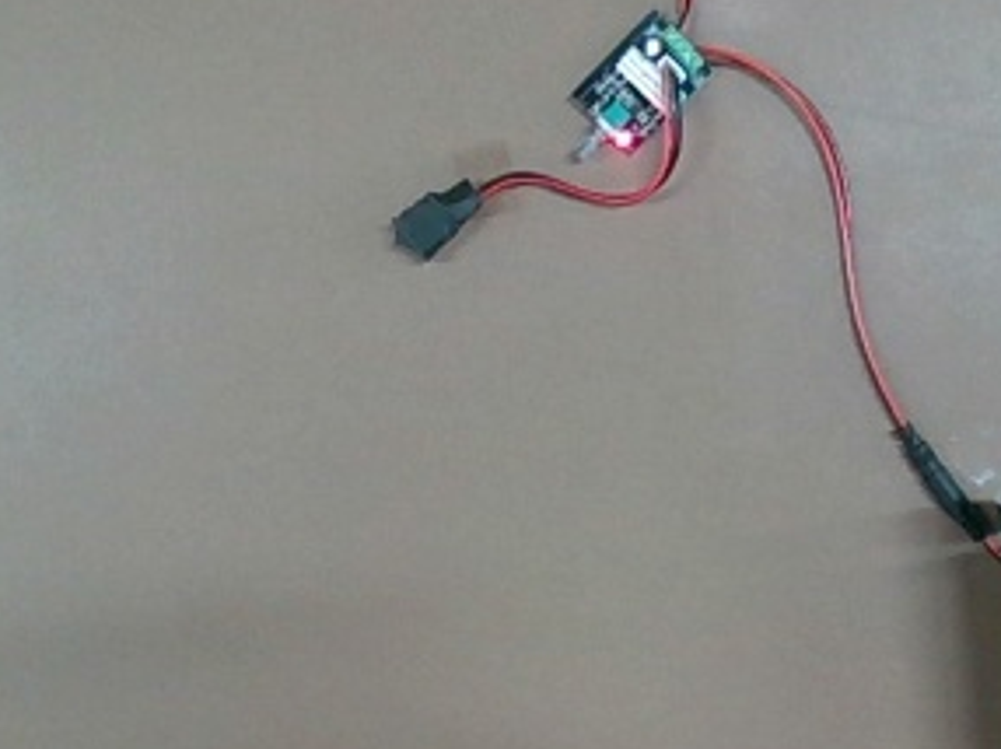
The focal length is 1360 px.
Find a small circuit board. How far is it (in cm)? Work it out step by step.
Pixel: (649, 75)
Endpoints: (582, 143), (686, 40)
Size in the image = √((686 − 582)² + (143 − 40)²) = 146 px
Physical size ≈ 5.9 cm
Distance from the camera = focal length × physical size / size in the image = 1360 × 5.9 / 146 = 55.0 cm
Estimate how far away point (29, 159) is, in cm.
57.6
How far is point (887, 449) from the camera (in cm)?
58.2
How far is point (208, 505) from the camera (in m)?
0.591
